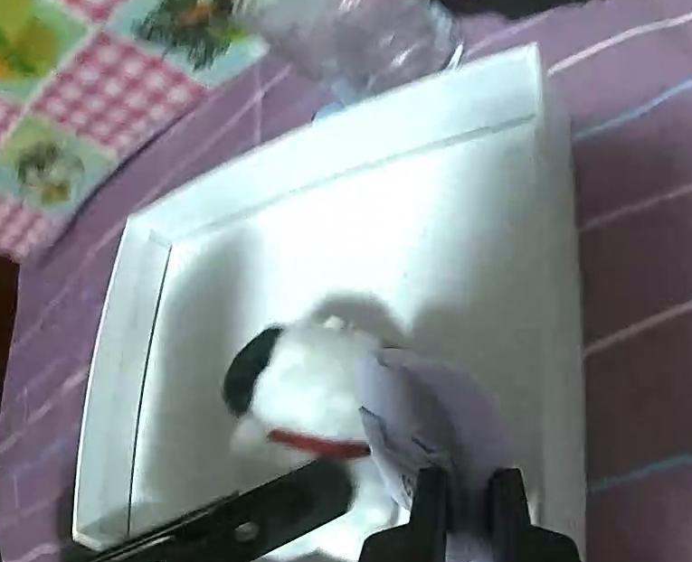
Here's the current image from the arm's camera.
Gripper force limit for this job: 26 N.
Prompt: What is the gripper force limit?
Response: The gripper force limit is 26 N.

Prompt: Find the depth of the dog seen at (308, 393). Spell it out.
Response: eighteen centimetres

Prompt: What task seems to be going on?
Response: A gripper seems to be placing items in a box or picking them out of it.

Prompt: Pixel (507, 123) to the dog seen at (308, 393), how far? Spell it out.
Response: fourteen centimetres

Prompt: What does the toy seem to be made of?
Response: It seems to be made of soft, plush fabric.

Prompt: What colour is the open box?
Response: The open box is white.

